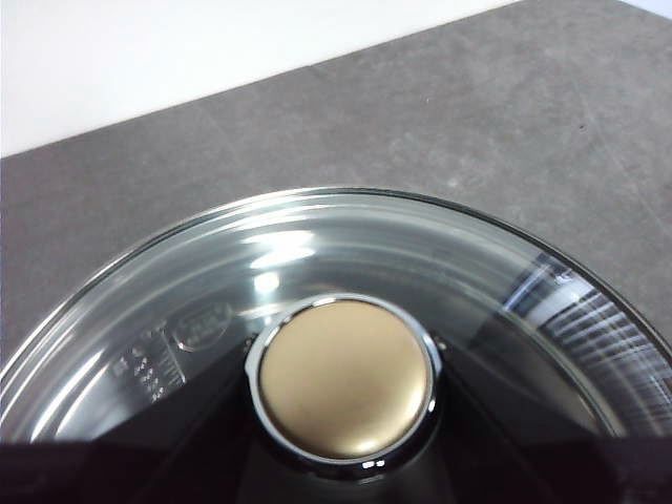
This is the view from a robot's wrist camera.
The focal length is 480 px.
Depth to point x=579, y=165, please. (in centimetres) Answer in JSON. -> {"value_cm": 47.8}
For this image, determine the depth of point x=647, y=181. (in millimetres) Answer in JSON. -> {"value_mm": 462}
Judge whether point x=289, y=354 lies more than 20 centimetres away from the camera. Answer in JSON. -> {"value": false}
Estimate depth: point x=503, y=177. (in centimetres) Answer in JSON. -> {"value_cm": 46.3}
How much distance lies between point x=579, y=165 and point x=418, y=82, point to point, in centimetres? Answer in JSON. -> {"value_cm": 21.6}
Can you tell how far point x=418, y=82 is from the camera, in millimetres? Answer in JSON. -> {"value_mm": 584}
